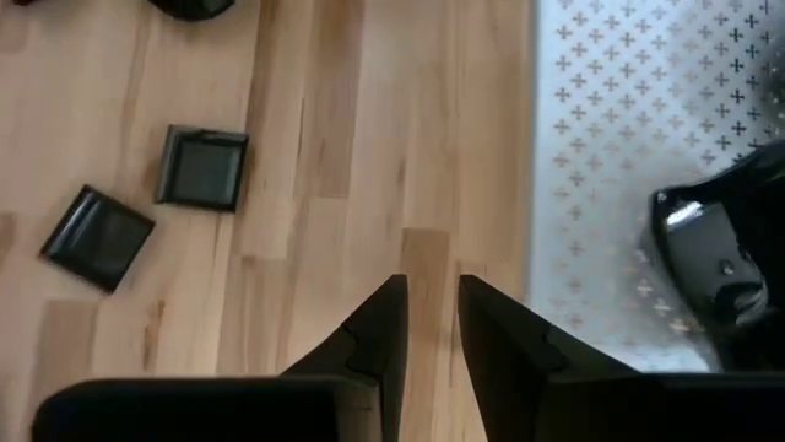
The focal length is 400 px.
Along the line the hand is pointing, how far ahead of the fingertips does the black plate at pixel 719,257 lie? 5.0 cm
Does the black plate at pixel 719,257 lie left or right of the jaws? right
